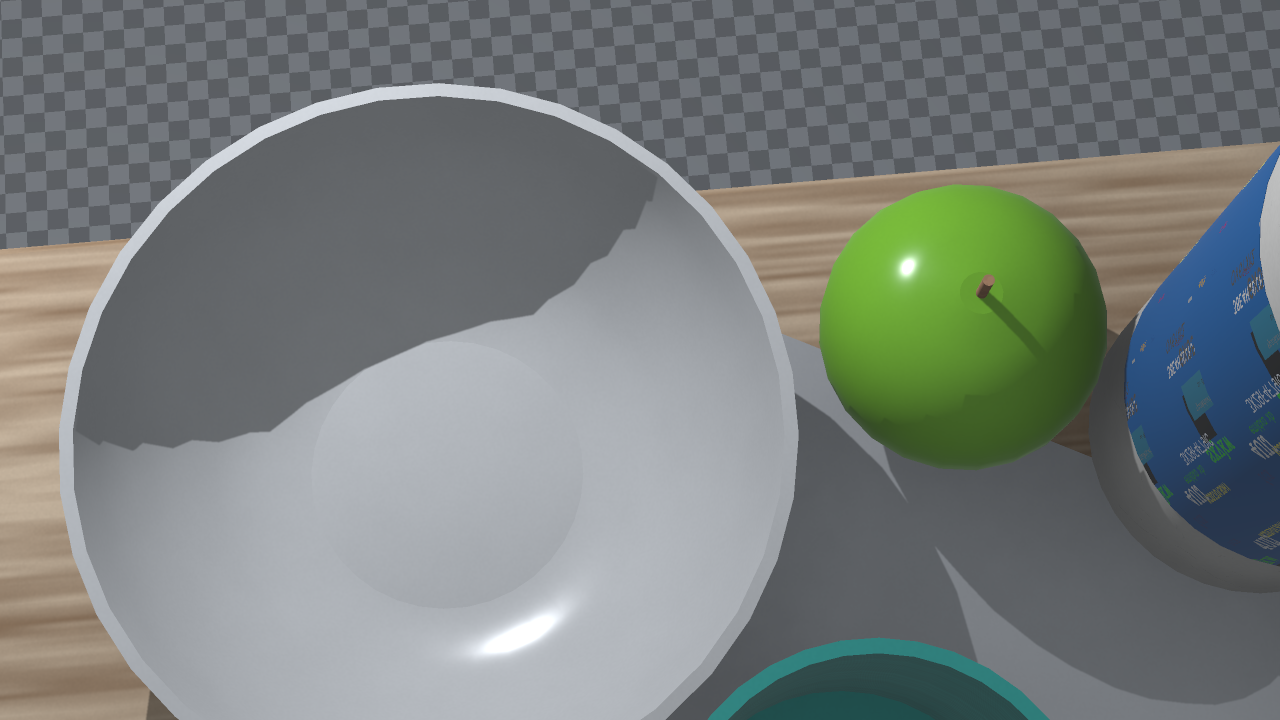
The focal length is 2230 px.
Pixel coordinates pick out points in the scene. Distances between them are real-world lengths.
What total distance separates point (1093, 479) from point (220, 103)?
1.077 metres

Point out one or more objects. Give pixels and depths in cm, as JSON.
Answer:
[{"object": "bowl", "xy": [428, 423], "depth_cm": 52.3}]

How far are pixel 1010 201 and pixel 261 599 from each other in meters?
0.190

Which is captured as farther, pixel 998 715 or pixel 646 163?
pixel 646 163

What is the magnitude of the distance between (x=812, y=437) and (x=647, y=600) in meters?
0.059

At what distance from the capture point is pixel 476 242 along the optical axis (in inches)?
20.60

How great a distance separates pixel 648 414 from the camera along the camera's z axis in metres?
0.517

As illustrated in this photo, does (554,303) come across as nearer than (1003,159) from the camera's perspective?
Yes

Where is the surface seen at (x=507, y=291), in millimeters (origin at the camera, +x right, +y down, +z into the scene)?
(-31, -16, 527)

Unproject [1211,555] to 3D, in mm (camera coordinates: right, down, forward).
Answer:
(126, 43, 491)

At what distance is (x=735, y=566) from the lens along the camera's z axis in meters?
0.482

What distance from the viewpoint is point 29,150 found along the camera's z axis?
1500mm

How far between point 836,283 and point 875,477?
0.183 feet

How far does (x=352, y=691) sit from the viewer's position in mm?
497

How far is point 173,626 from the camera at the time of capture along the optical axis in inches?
19.04

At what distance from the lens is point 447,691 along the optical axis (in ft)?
1.643

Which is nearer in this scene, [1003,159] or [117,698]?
[117,698]

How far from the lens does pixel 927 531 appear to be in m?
0.521
